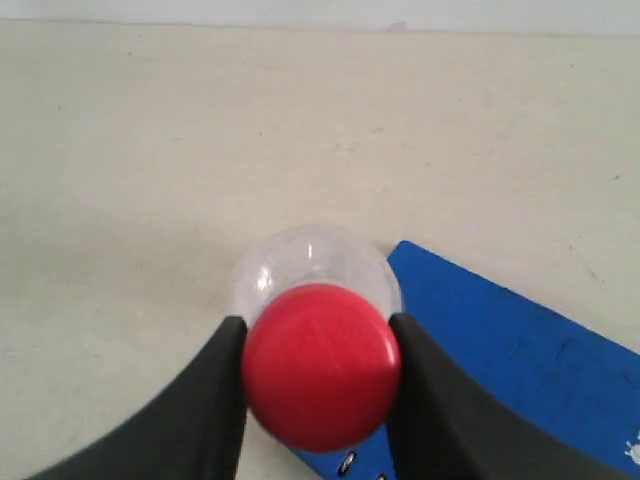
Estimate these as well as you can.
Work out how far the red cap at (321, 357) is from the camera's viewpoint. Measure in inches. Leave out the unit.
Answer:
3.8
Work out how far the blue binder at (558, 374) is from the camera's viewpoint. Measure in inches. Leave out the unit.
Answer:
10.8
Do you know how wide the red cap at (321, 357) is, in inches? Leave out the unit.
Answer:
1.2
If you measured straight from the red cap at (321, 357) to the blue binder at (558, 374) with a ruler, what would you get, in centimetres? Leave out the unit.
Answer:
23.0
